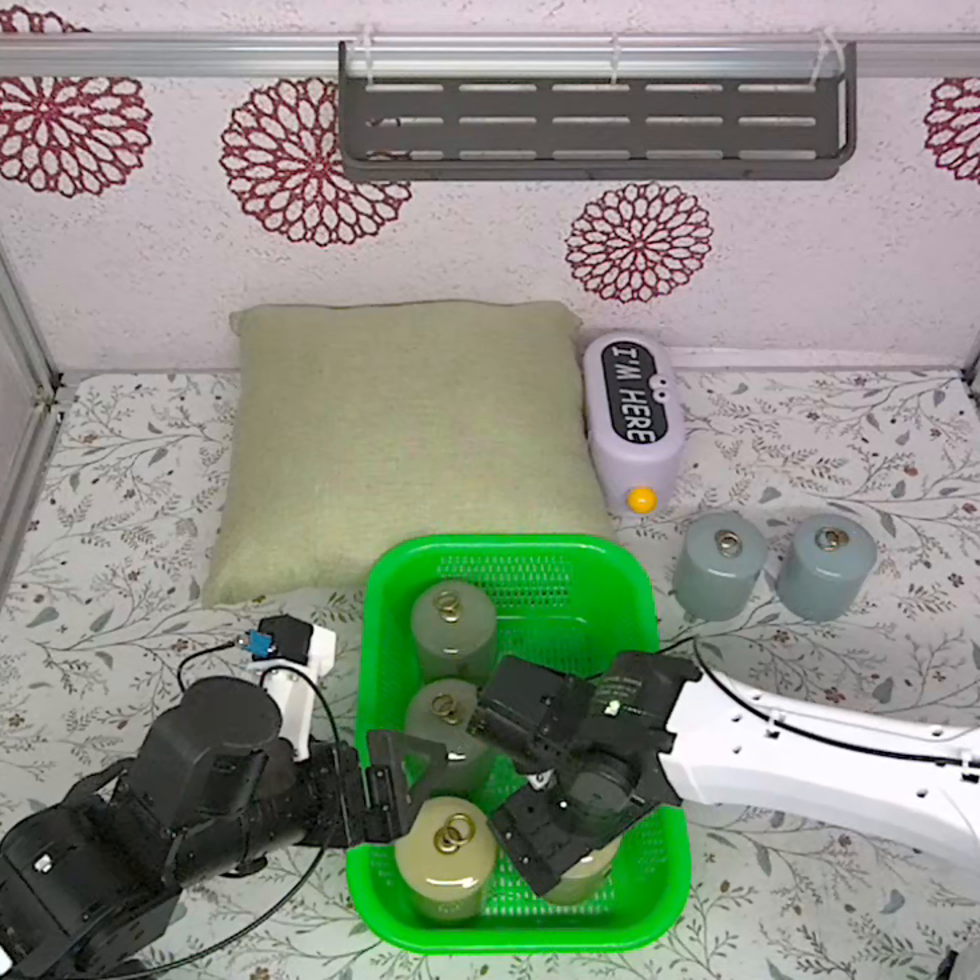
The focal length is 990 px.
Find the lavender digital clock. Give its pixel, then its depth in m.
(634, 390), 1.081 m
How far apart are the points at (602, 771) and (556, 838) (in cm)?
17.2
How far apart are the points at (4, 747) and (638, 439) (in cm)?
68.5
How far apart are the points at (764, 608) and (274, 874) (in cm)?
54.6
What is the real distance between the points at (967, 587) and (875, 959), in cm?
41.1
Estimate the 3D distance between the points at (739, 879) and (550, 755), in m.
0.322
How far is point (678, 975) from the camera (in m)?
0.809
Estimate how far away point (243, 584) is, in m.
0.957
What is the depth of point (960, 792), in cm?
46.9
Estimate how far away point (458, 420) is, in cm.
101.2
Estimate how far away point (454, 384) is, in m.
1.047
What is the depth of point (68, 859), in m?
0.509
